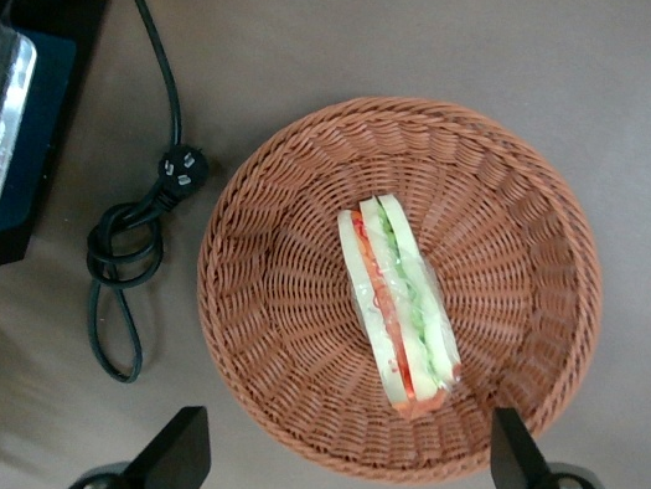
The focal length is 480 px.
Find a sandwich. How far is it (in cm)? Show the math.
Pixel: (396, 292)
Opposite edges: (360, 318), (439, 293)
Size in the image = √((439 − 360)² + (318 − 293)²) = 83 px
Physical size ≈ 5.4 cm
Distance from the camera = focal length × physical size ÷ size in the image = 480 × 5.4 ÷ 83 = 31.2 cm
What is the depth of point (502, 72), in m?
0.355
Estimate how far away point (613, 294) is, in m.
0.386
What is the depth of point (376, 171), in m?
0.367
